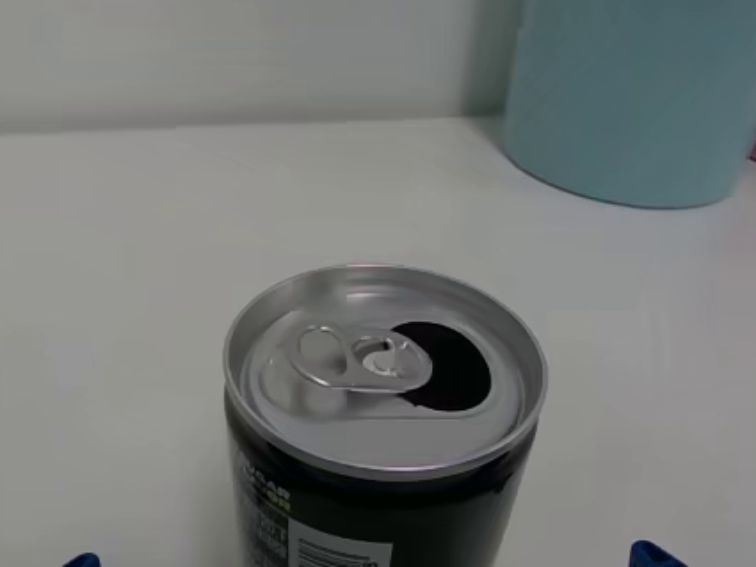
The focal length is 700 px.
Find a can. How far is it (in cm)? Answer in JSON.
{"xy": [381, 511], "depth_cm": 10.1}
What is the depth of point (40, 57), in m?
0.406
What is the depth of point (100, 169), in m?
0.392
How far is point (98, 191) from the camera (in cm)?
37.1
